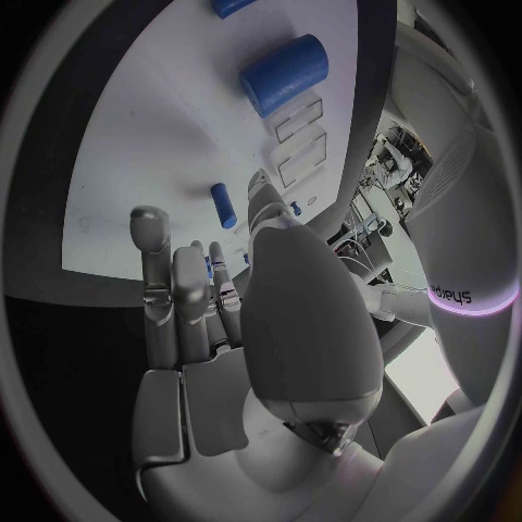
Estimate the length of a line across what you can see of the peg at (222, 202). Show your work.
Physical span ≈ 3.8 cm
Edges: (216, 184), (230, 227)
Apparent span = sqrt((230 - 216)^2 + (227 - 184)^2) = 45 px
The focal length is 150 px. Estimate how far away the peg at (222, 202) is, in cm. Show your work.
Distance from the camera = focal length * physical span / apparent span = 150 * 3.8 / 45 = 12.7 cm
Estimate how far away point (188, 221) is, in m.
0.154
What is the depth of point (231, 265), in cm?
34.3
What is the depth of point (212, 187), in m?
0.134
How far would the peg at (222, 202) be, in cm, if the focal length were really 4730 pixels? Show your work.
Distance from the camera = focal length * physical span / apparent span = 4730 * 3.8 / 45 = 399.4 cm
